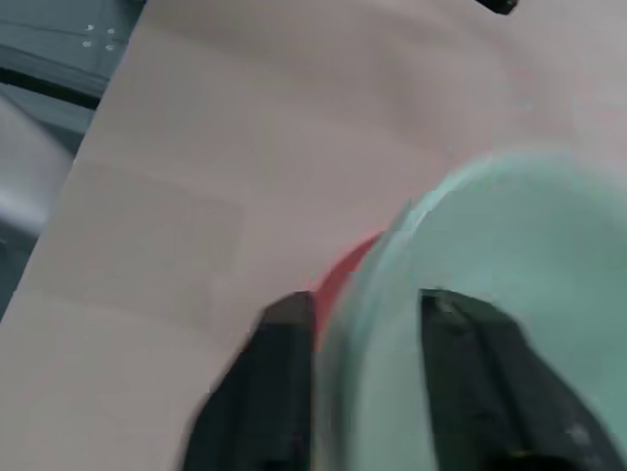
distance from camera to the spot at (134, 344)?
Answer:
18.9 cm
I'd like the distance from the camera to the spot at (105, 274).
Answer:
19.4 cm
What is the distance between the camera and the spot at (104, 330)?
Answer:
18.7 cm
